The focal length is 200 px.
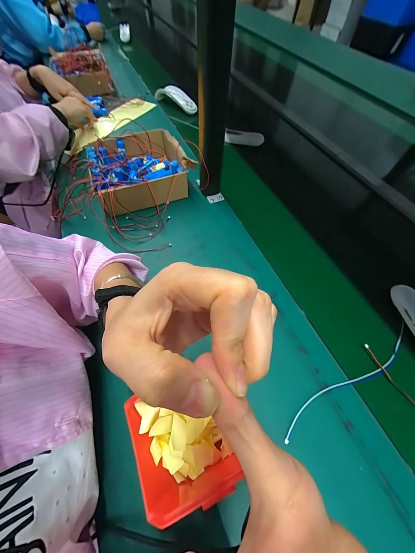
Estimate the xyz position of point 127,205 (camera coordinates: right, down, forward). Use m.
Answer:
(-0.183, -0.163, 0.463)

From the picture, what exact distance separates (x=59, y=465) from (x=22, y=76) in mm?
1024

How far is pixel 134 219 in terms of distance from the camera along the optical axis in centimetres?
46.4

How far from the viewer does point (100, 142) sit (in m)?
0.485

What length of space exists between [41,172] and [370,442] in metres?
1.035

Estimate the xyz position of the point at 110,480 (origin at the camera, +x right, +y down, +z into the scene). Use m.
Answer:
(-0.123, 0.260, 0.257)

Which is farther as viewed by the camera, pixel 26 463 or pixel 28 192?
pixel 28 192

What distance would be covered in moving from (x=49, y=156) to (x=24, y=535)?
648 millimetres

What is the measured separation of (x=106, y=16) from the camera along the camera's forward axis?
48.36 inches

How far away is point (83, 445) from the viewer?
22.2 cm

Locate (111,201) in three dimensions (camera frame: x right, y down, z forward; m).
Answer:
(-0.202, -0.158, 0.423)

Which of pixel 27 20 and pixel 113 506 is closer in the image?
pixel 113 506

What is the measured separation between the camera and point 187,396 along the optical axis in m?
0.079

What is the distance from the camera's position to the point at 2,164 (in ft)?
1.369

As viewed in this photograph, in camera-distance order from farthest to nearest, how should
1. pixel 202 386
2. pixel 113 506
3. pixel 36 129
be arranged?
pixel 36 129, pixel 113 506, pixel 202 386

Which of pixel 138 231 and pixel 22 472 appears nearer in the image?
pixel 22 472

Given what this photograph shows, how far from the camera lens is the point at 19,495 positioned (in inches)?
6.50

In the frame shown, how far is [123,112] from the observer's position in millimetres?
692

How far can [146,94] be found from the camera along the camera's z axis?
2.548ft

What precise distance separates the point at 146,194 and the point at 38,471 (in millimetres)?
450

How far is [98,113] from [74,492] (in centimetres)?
89.9

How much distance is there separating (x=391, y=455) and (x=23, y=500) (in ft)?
1.369

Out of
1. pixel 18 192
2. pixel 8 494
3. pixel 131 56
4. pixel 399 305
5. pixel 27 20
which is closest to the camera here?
pixel 8 494
